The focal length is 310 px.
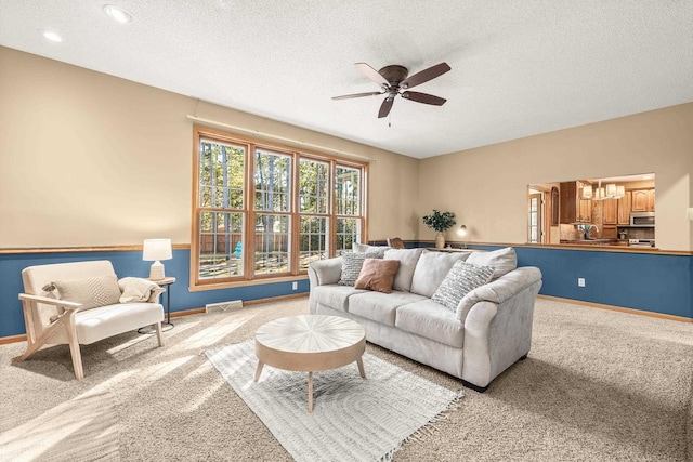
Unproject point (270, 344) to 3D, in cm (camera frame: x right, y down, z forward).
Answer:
(-50, 74, 202)

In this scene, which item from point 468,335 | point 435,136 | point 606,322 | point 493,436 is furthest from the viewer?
point 435,136

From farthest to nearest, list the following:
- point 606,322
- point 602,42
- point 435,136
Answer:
point 435,136, point 606,322, point 602,42

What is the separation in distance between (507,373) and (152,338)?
3295 mm

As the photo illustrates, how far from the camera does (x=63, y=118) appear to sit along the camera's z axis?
3164mm

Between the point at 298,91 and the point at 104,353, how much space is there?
130 inches

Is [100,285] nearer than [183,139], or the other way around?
[100,285]

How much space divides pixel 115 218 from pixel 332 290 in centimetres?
257

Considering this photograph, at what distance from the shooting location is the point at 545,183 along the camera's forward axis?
5195 mm

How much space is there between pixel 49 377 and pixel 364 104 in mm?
4055

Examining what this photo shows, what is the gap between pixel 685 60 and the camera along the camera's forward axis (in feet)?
9.55

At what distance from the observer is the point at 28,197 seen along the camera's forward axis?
3004mm

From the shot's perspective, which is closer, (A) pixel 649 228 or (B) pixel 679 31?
(B) pixel 679 31

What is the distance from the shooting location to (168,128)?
3811 millimetres

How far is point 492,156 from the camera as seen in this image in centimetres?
581

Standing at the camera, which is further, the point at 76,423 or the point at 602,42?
the point at 602,42

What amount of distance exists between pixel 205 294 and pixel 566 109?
5.41m

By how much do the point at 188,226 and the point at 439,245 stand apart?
466 cm

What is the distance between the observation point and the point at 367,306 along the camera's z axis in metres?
2.88

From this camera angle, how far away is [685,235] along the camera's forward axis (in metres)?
3.95

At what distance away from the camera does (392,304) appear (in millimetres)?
2723

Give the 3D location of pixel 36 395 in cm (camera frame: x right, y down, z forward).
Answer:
(-207, 110, 206)

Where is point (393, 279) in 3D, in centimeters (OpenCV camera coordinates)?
(51, 53, 334)
